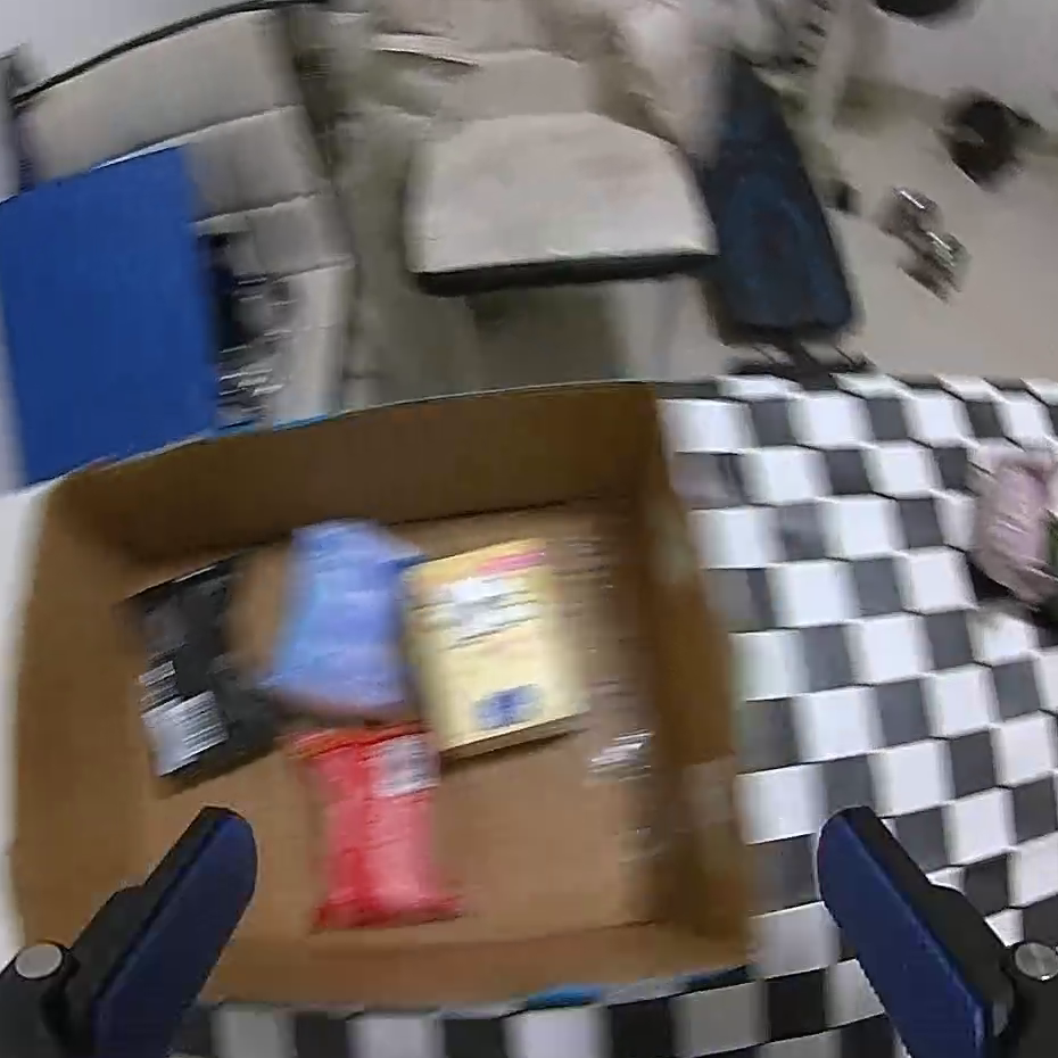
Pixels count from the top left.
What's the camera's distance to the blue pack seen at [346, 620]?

It's roughly 34.9cm from the lens.

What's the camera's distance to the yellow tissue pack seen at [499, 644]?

It's roughly 32.8cm from the lens.

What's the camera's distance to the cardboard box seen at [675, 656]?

It's roughly 33.5cm from the lens.

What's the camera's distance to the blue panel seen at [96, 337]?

It's roughly 68.2cm from the lens.

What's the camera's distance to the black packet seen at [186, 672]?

It's roughly 36.0cm from the lens.

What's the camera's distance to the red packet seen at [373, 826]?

It's roughly 32.2cm from the lens.

